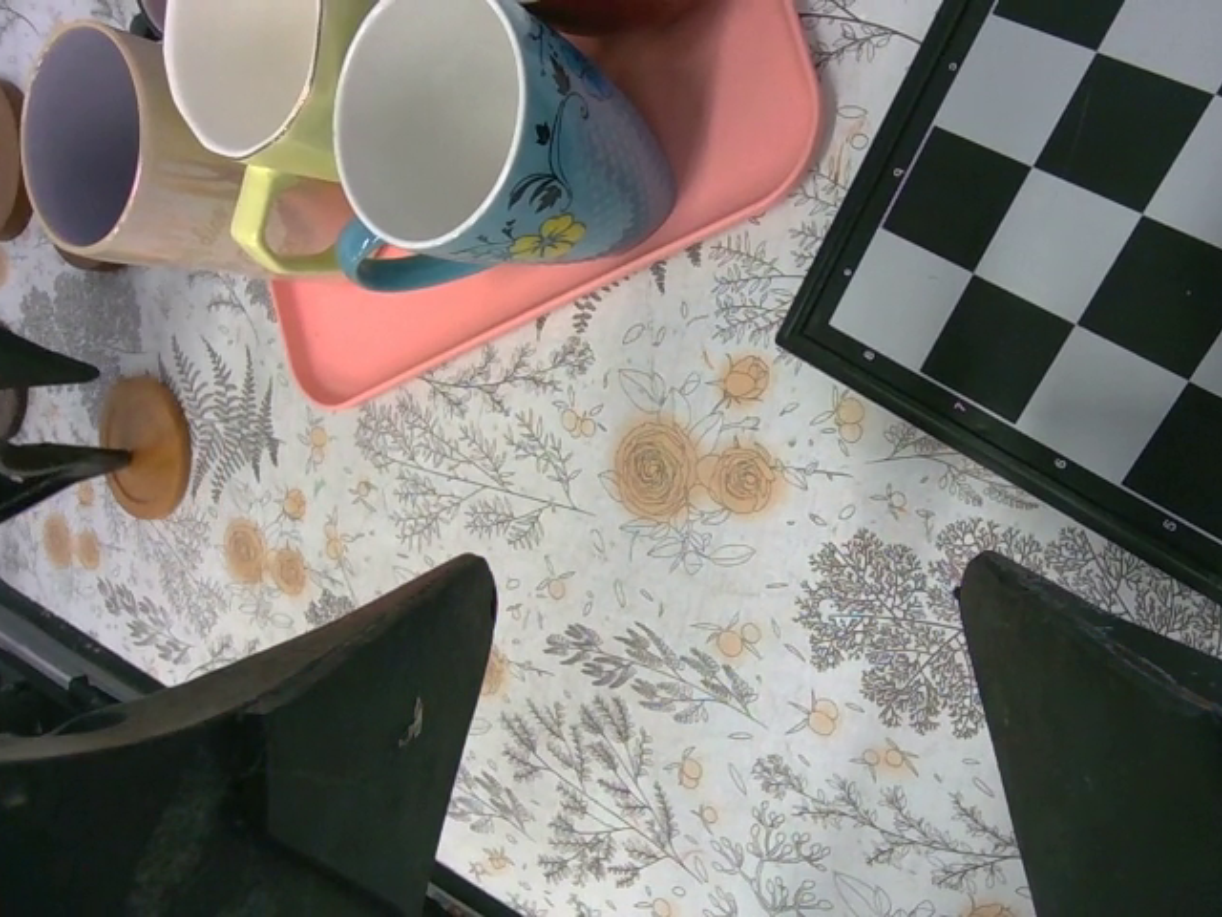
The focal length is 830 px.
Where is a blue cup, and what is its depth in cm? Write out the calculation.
Pixel: (457, 119)
Opposite edges: (337, 147), (655, 141)
Size in the image = √((655 - 337)² + (147 - 141)²) = 318 px
Actual size ≈ 10.7 cm
Distance from the camera = focal length × actual size / size in the image = 830 × 10.7 / 318 = 27.9 cm
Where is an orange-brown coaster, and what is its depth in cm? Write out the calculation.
Pixel: (142, 419)
Opposite edges: (145, 377), (145, 518)
Size in the image = 518 - 377 = 141 px
Actual size ≈ 8.9 cm
Distance from the camera = focal length × actual size / size in the image = 830 × 8.9 / 141 = 52.4 cm
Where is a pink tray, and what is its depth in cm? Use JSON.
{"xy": [715, 75], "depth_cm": 31.8}
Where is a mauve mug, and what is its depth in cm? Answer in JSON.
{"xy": [142, 170], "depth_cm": 29.6}
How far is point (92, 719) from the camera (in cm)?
7.6
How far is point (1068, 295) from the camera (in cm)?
25.0
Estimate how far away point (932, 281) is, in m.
0.268
